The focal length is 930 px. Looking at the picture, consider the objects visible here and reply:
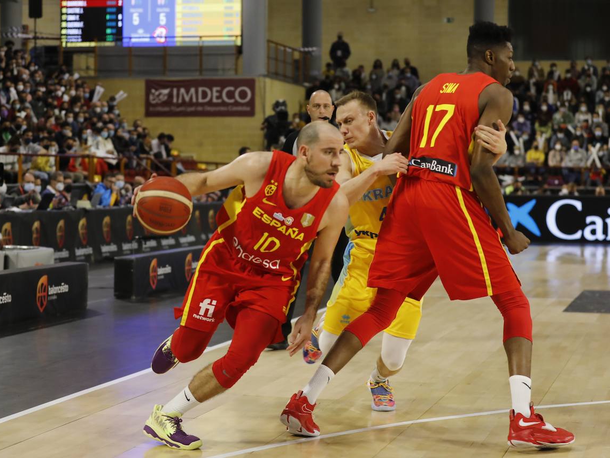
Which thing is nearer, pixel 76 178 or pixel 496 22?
pixel 76 178

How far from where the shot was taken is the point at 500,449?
456cm

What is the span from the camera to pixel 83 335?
789 centimetres

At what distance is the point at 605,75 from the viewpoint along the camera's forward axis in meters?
26.6

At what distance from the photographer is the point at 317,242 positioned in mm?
4592

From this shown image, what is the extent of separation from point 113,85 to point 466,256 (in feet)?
77.7

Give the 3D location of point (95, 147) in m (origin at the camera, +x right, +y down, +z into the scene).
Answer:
(-4.62, -1.79, 20.40)

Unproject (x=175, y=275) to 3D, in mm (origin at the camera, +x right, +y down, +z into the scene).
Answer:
(-1553, 555, 11102)

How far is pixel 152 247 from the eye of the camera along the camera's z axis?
618 inches

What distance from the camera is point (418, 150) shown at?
4732 millimetres

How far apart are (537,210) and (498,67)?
1435cm

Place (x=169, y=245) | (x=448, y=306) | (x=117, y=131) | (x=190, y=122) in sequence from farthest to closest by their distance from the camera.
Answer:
(x=190, y=122) > (x=117, y=131) > (x=169, y=245) > (x=448, y=306)

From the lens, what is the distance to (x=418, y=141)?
15.6 feet

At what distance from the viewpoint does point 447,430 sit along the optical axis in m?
4.91

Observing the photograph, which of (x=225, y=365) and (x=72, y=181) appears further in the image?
(x=72, y=181)

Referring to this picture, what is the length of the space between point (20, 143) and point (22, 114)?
2.19 metres

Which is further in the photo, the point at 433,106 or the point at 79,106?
the point at 79,106

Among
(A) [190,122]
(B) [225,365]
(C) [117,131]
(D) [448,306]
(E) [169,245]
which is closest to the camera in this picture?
(B) [225,365]

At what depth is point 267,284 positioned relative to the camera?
455cm

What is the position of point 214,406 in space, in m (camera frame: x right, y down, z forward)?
(-0.53, 1.03, 5.36)

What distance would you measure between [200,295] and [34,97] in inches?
707

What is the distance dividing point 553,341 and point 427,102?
3805 mm

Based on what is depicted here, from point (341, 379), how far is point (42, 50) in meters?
24.1
